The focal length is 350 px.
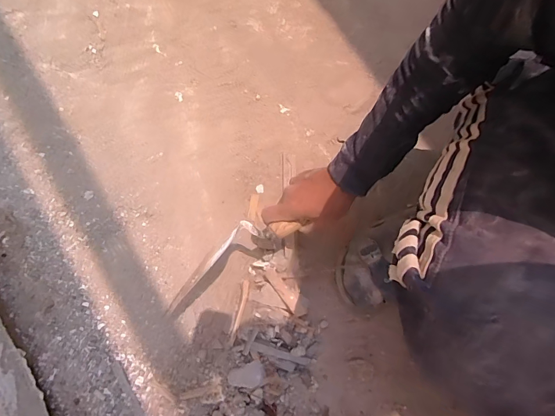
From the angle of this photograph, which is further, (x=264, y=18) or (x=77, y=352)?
(x=264, y=18)

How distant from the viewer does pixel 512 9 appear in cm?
24.3

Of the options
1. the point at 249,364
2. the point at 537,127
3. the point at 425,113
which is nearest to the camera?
the point at 537,127

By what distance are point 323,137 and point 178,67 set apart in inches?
12.28

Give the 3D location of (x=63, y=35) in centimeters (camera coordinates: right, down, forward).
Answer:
(-42.3, -34.1, 66.6)

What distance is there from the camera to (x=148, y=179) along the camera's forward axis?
61.4cm

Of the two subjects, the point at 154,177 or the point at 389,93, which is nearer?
the point at 389,93

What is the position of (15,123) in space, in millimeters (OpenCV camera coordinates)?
(-484, -156, 618)

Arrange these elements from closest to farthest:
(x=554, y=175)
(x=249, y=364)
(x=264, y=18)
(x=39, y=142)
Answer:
(x=554, y=175), (x=249, y=364), (x=39, y=142), (x=264, y=18)

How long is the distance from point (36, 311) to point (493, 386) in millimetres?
628

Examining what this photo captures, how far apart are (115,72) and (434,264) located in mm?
659

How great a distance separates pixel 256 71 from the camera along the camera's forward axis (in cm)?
68.4

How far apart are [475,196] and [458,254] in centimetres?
5.0

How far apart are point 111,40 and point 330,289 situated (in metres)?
0.625

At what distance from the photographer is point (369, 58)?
2.322 feet

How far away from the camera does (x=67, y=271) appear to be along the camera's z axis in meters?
0.571

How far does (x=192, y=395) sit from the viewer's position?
507 mm

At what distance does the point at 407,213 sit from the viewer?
1.955 ft

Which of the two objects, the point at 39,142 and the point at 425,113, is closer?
the point at 425,113

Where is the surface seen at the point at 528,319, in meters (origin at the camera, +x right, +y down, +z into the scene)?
(0.121, 0.054, 0.179)

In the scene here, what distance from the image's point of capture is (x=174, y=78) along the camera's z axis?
66.1 cm

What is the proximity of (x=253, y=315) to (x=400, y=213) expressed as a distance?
0.956 ft

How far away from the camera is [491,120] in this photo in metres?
0.333
